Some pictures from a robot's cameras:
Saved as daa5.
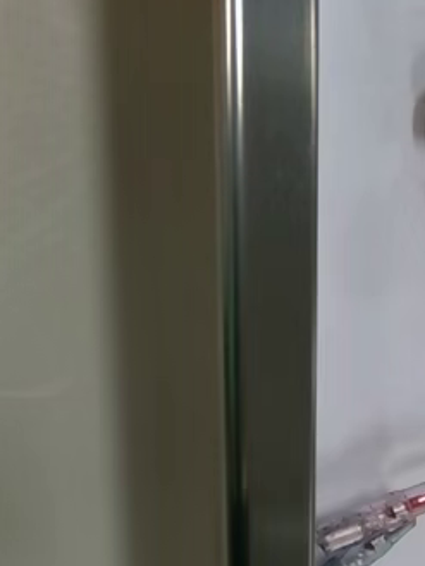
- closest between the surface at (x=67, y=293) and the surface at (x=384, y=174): surface at (x=67, y=293)
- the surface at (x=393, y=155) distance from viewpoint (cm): 12.9
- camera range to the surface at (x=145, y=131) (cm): 11.2
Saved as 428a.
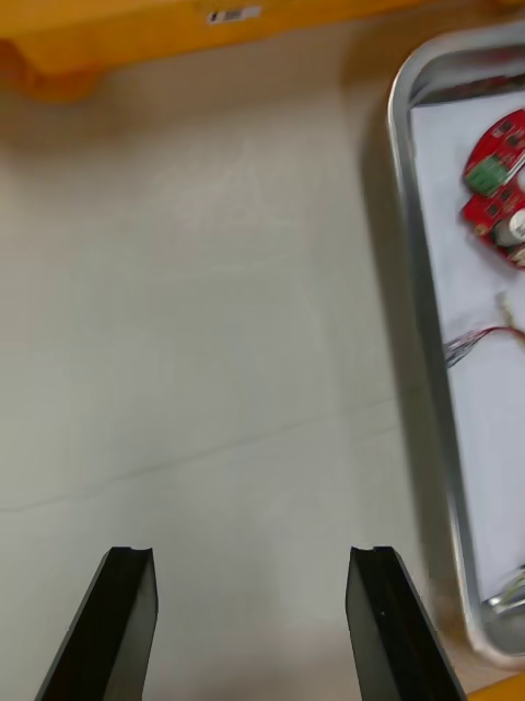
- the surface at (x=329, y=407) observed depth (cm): 24.8
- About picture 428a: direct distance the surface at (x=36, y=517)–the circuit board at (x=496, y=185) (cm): 31.1
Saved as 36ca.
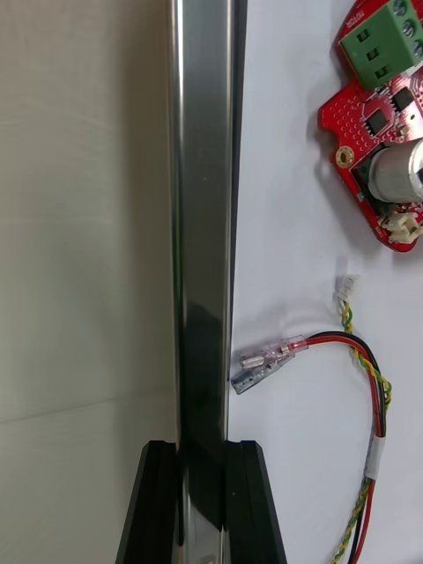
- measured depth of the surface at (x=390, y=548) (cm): 21.9
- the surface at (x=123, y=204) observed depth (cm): 11.6
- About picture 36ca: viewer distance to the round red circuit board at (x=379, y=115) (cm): 13.0
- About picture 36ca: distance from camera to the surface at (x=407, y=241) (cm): 15.0
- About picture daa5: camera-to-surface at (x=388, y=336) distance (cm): 13.1
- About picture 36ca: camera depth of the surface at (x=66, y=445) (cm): 14.0
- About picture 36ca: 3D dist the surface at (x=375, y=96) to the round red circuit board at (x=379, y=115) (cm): 0.7
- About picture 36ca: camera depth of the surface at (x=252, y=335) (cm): 14.6
